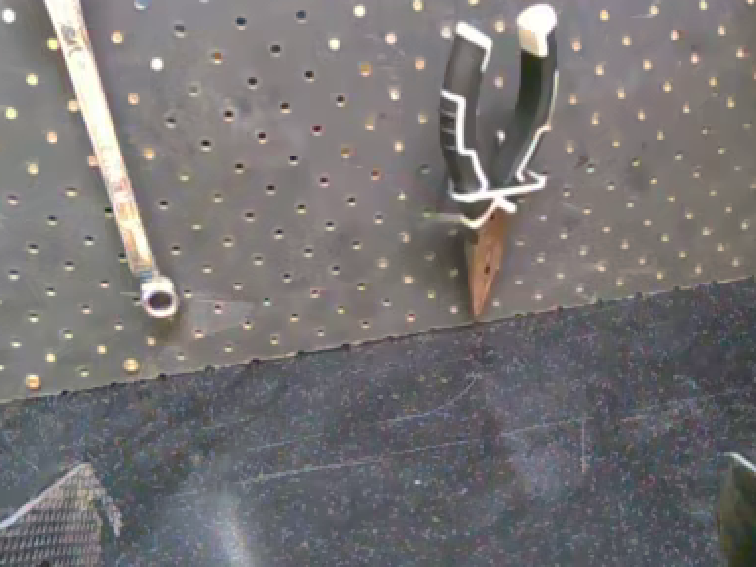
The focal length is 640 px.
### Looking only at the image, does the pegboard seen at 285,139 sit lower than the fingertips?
No.

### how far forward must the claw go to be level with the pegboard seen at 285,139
That'd be 0.237 m.

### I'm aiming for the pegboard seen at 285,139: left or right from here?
Should be left.

